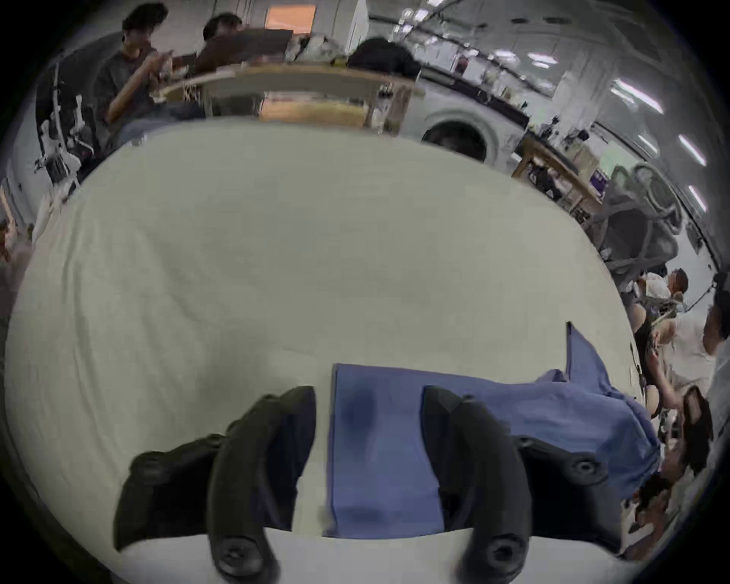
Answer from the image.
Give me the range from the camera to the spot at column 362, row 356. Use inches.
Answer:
Maybe 6.6 in.
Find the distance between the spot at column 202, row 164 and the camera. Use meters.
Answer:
Roughly 0.270 m from the viewpoint.
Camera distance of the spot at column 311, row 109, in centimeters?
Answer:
90.1 cm or so.
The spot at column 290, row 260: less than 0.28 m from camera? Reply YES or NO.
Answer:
YES
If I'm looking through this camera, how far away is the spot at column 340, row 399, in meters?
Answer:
0.145 m or so.
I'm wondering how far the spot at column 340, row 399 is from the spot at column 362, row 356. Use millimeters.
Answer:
Approximately 38 mm.
